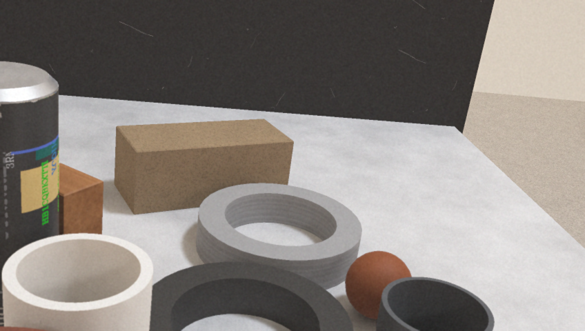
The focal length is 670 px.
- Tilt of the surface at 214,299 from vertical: 0°
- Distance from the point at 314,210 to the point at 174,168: 104mm
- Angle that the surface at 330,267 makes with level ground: 90°
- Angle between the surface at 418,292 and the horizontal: 89°
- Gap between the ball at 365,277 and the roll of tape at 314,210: 13mm
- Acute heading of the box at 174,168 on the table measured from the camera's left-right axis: 29°
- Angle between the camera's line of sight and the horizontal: 22°
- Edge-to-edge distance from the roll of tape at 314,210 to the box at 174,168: 16mm
